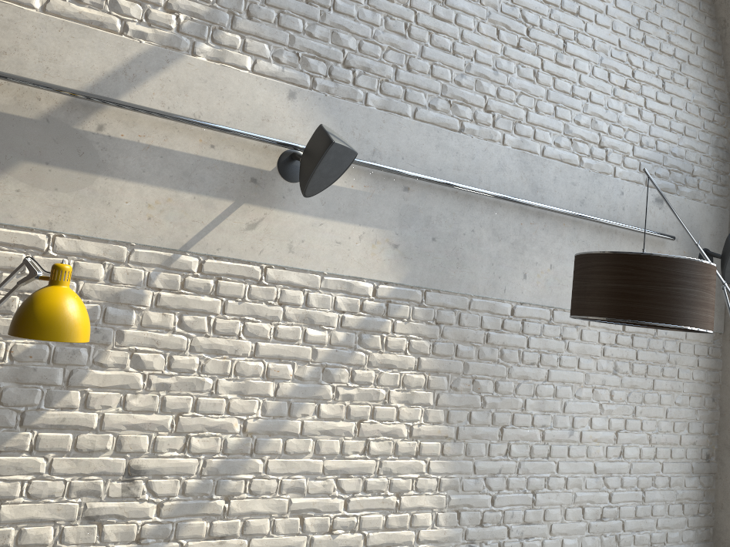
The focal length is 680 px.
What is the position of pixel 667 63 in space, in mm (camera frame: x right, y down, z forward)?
(1844, -1281, 4088)

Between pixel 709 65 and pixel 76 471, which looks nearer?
pixel 76 471

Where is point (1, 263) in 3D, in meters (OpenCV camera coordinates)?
(-1.26, -0.03, 2.36)

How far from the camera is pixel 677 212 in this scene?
4122 mm

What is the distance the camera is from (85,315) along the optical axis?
1.83 metres

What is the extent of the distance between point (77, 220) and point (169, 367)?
0.65 meters

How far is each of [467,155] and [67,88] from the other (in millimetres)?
1842

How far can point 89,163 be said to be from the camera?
250 cm

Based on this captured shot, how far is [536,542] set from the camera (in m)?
3.57

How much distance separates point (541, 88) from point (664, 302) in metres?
1.48

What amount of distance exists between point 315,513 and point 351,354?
679 mm

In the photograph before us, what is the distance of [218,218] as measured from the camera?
2.74 metres

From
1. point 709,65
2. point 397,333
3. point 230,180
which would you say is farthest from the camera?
point 709,65

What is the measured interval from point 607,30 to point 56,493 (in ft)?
11.7

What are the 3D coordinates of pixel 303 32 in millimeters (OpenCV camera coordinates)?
(-271, -1056, 2920)

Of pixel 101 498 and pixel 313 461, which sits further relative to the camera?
pixel 313 461

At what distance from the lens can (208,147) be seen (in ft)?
8.90

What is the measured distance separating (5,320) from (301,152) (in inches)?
51.2

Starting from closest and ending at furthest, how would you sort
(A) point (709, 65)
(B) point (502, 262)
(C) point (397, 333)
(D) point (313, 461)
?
1. (D) point (313, 461)
2. (C) point (397, 333)
3. (B) point (502, 262)
4. (A) point (709, 65)

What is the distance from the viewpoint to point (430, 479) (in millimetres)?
3248

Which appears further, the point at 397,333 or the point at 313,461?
the point at 397,333

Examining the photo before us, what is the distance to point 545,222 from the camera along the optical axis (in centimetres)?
360

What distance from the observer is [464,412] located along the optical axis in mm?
3346
